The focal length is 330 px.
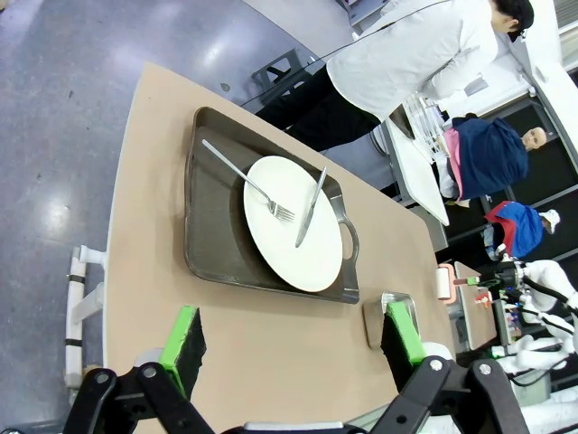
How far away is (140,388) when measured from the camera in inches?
3.55

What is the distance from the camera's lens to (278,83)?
218.0cm

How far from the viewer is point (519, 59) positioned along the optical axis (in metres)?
3.50

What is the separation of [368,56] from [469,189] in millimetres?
1470

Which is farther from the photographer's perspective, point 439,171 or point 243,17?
point 243,17

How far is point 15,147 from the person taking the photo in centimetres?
90.3

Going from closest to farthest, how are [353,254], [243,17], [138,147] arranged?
[138,147] → [353,254] → [243,17]

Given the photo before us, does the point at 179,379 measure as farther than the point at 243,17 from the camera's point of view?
No

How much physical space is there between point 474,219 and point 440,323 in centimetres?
371.4

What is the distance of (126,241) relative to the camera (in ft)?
1.17

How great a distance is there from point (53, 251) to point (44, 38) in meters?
1.05

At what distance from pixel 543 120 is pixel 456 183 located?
9.256ft

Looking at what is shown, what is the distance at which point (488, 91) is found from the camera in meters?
4.00

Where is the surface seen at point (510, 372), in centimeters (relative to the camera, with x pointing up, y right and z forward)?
(-90.3, 133.7, 150.8)

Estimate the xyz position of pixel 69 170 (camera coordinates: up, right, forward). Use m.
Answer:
(0.200, -0.852, 1.066)

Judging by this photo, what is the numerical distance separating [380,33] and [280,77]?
1.44 m

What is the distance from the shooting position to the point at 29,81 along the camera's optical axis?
0.99m

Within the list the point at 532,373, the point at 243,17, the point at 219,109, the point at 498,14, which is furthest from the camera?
the point at 243,17

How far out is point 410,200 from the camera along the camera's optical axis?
148.1cm

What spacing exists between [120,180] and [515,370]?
213.9 centimetres

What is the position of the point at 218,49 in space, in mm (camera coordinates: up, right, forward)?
(1217, -498, 2063)

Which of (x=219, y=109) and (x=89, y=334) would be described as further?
(x=89, y=334)

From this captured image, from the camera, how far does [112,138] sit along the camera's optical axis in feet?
4.12
